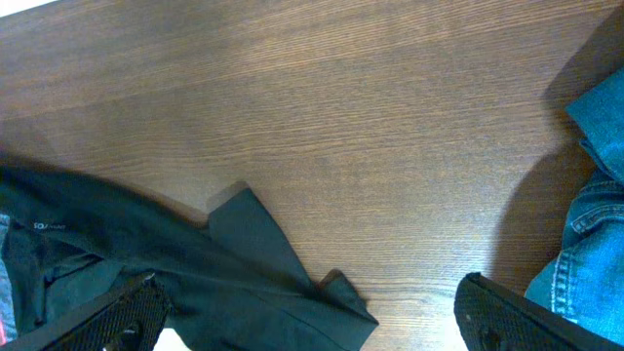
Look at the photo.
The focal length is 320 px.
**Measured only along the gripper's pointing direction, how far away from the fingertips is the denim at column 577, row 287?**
about 120 mm

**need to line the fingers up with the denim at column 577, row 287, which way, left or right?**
right

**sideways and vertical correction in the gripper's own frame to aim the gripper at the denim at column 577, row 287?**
214 mm to the right; 115 mm down

